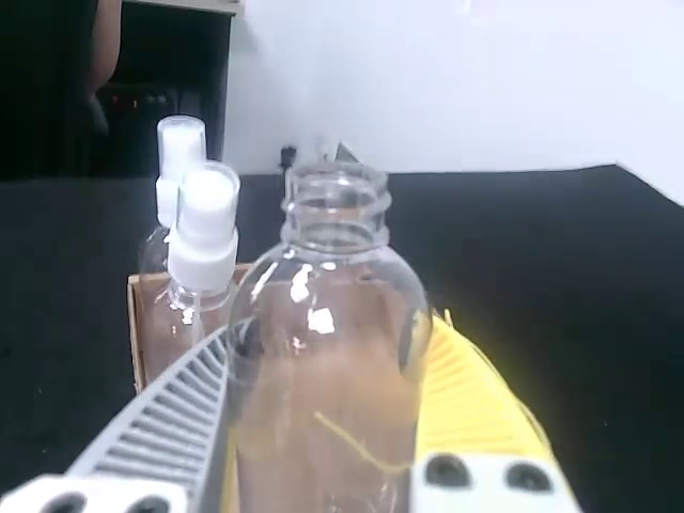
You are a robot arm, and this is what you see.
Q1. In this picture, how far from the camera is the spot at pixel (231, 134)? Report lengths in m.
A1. 1.221 m

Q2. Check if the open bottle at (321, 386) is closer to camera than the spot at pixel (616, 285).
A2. Yep

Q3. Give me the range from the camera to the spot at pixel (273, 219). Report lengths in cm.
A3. 46.6 cm

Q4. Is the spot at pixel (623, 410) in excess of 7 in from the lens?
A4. Yep

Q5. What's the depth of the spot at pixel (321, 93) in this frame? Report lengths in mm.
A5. 1254 mm

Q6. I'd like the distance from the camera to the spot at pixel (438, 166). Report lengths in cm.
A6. 102.2 cm

